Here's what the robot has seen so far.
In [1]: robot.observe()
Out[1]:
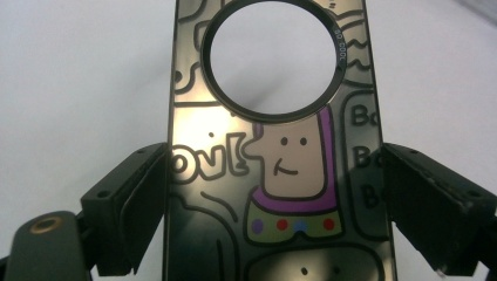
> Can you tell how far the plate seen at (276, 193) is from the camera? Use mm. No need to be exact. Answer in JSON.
{"answer_mm": 81}
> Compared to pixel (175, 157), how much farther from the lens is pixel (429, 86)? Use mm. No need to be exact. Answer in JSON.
{"answer_mm": 101}
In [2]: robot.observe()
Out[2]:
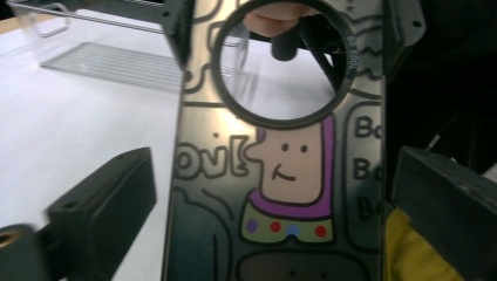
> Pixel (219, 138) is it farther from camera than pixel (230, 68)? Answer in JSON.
{"answer": false}
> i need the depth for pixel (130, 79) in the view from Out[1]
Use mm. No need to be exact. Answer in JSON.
{"answer_mm": 163}
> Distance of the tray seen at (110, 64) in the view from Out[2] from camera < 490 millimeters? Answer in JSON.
{"answer": true}
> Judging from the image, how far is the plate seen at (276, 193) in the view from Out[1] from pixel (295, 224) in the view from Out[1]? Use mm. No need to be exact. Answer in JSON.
{"answer_mm": 11}
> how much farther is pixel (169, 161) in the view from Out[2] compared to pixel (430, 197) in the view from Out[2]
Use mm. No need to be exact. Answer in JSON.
{"answer_mm": 156}
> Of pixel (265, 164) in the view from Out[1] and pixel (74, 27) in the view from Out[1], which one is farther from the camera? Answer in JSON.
{"answer": "pixel (74, 27) in the view from Out[1]"}
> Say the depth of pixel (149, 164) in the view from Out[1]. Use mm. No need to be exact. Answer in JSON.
{"answer_mm": 78}
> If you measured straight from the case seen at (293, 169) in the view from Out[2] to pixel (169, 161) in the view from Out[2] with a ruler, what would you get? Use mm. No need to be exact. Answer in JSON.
{"answer_mm": 160}
